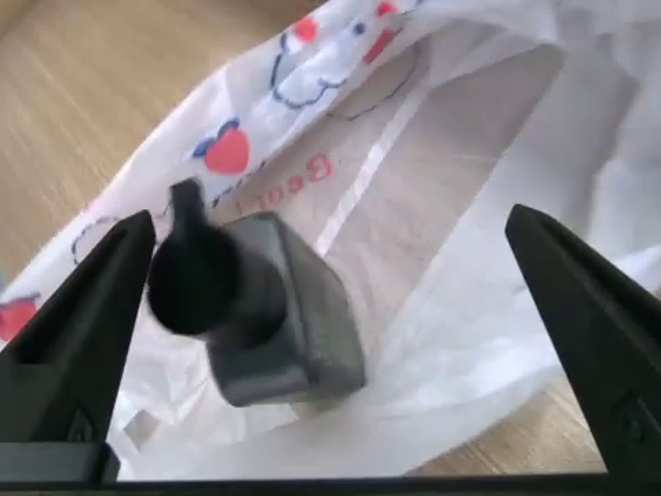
[request] How far into the scene is the spot at (555, 318), counting from the camera?
[reply] 4.0in or so.
[request] how far away is the spot at (462, 51) from the camera in this shot
[reply] 9.8in.
[request] If I'm looking through this camera, how far away is the spot at (580, 64)?
[reply] I'd say 8.9in.
[request] Find the real distance, not the image one, between the spot at (499, 137) and the spot at (119, 207).
[reply] That's roughly 7.6in.
[request] How far off is the spot at (384, 438) from the spot at (375, 411)?
[reply] 0.4in or so.
[request] what is distance of the spot at (384, 438) to the camera
[reply] The spot at (384, 438) sits about 6.5in away.
[request] From the camera's point of view, how much farther is the spot at (499, 137) than the spot at (375, 411)?
[reply] By about 2.5in.
[request] What's the as-the-crow-flies distance from the spot at (462, 51) to the spot at (555, 318)?
[reply] That's roughly 7.7in.
